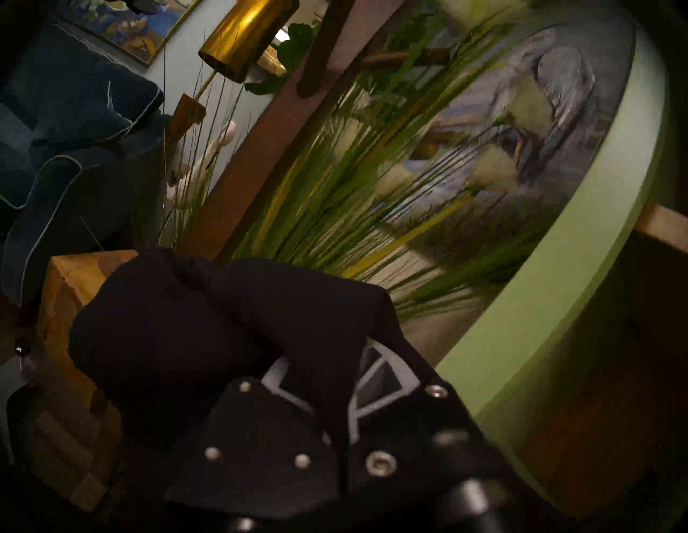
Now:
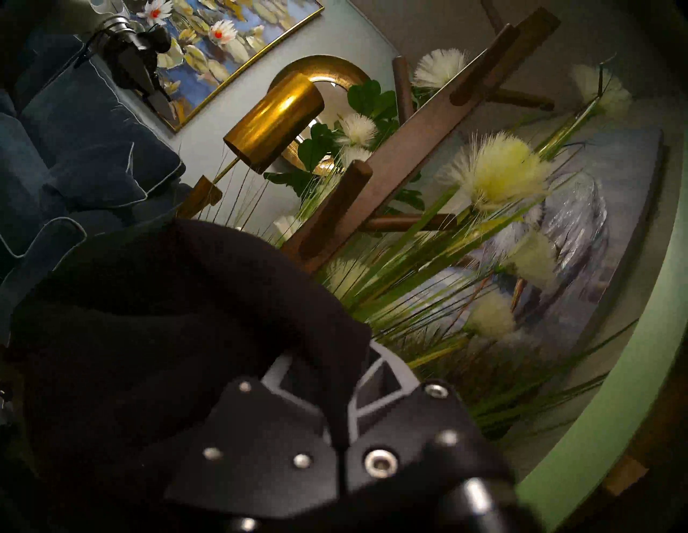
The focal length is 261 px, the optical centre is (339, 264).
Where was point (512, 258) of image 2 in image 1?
[509, 108]
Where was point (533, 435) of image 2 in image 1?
hidden
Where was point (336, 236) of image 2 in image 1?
[330, 71]
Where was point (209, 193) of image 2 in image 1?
[191, 110]
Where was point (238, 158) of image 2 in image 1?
[215, 71]
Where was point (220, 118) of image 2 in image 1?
[191, 38]
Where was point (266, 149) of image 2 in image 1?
[243, 55]
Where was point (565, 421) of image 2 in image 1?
hidden
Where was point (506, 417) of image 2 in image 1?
[516, 258]
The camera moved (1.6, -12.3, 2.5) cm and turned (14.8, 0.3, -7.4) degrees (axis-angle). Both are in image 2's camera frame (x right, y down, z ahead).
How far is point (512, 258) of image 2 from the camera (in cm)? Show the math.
In image 1: (509, 108)
Lens distortion: too large to triangulate
Estimated depth: about 48.0 cm
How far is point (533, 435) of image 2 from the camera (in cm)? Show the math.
In image 1: hidden, so can't triangulate
Estimated depth: about 37.6 cm
